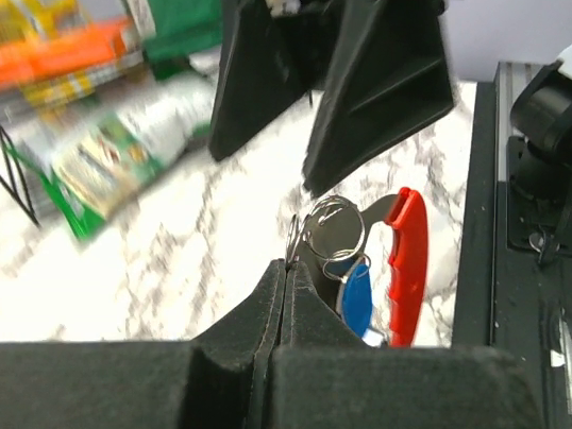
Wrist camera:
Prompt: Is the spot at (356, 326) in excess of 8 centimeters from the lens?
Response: yes

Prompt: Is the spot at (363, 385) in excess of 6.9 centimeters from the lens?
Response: no

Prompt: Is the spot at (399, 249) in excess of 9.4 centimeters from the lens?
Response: yes

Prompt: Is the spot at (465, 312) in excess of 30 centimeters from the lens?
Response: yes

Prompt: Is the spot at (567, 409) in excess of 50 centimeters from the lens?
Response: no

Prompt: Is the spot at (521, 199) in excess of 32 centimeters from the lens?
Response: yes

